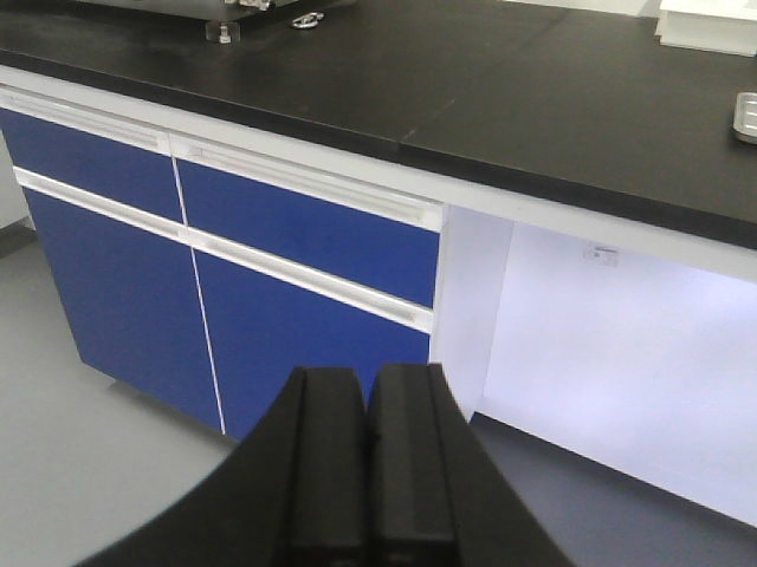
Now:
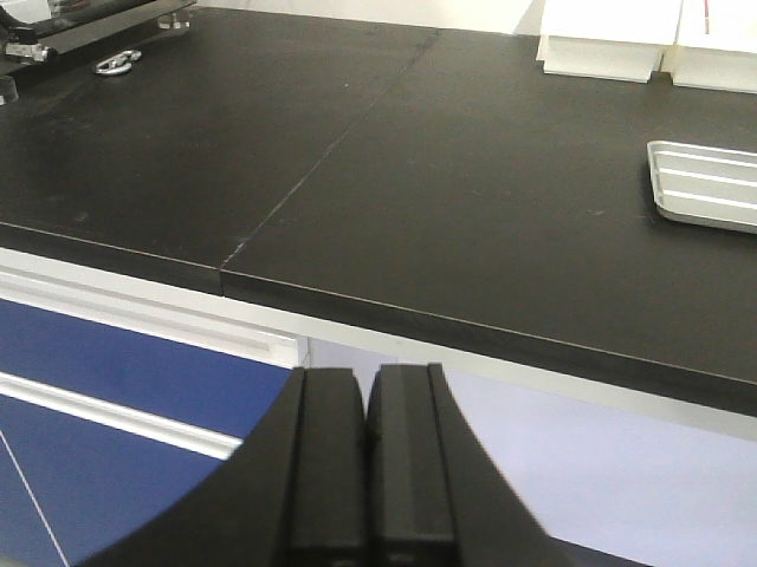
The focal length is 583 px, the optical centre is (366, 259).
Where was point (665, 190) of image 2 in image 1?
[748, 125]
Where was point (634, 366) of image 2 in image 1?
[695, 214]
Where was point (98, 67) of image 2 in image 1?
[294, 23]
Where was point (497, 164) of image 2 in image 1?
[610, 100]
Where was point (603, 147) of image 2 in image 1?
[702, 95]
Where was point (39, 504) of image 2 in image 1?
[211, 354]
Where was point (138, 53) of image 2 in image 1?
[322, 15]
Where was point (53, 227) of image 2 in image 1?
[285, 112]
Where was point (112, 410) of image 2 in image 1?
[290, 267]
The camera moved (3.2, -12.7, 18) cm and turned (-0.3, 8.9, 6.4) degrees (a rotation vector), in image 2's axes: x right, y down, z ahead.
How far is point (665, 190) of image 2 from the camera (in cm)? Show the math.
In image 1: (748, 125)
Lens distortion: small
With the camera's turn undone = (748, 125) rotated by (0.3, -8.9, -6.4) degrees = (615, 99)
Parallax in y = 99 − 190 = -91 px
Pixels from centre = 99 − 259 = -160 px
Depth = (focal length × move down − pixels from centre × move ahead) ÷ parallax = (583 × (-12.7) − (-160) × 18) ÷ (-91) = (-7404.1 − (-2880)) ÷ (-91) = -4524.1 ÷ (-91) = 49.7 cm
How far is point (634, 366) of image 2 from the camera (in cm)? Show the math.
In image 1: (695, 214)
Lens distortion: small
With the camera's turn undone = (695, 214) rotated by (0.3, -8.9, -6.4) degrees = (578, 185)
Parallax in y = 185 − 366 = -181 px
Pixels from centre = 185 − 259 = -74 px
Depth = (focal length × move down − pixels from centre × move ahead) ÷ parallax = (583 × (-12.7) − (-74) × 18) ÷ (-181) = (-7404.1 − (-1332)) ÷ (-181) = -6072.1 ÷ (-181) = 33.5 cm
